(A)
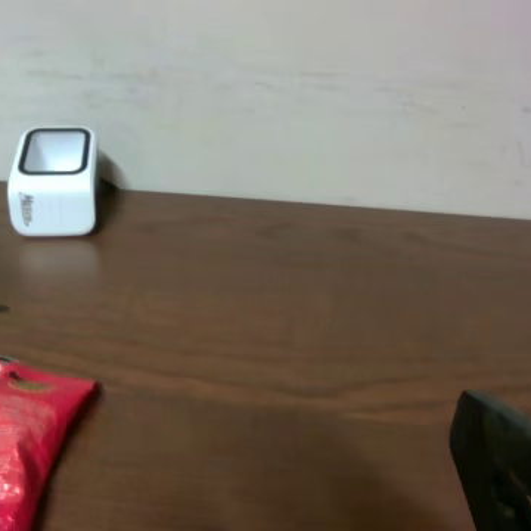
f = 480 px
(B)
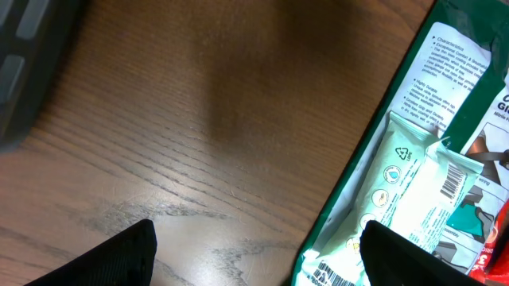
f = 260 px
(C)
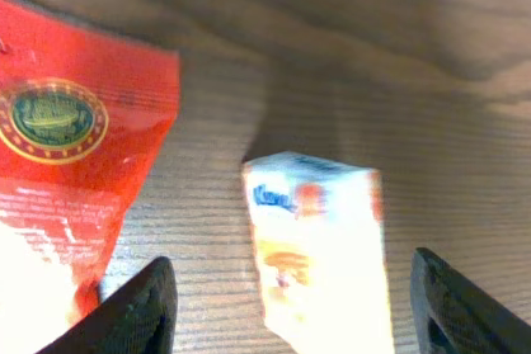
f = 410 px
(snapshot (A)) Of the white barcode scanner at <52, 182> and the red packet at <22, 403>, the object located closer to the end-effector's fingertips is the red packet.
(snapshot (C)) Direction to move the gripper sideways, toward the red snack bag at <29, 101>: left.
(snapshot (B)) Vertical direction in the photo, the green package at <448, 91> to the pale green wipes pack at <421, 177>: down.
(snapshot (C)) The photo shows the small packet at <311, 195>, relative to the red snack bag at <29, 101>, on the right.
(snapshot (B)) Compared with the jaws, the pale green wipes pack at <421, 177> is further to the right in the image.
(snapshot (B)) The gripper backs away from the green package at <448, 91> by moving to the left.
